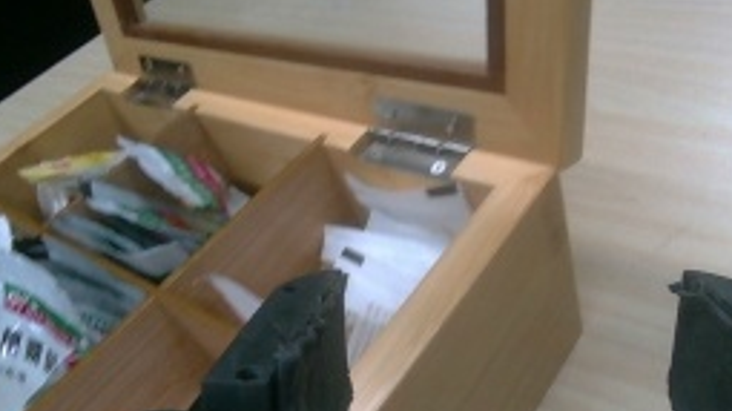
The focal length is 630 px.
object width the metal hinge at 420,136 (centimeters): 2.0
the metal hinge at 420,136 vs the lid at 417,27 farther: lid
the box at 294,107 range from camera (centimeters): 21.6
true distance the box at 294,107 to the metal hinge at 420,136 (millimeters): 56
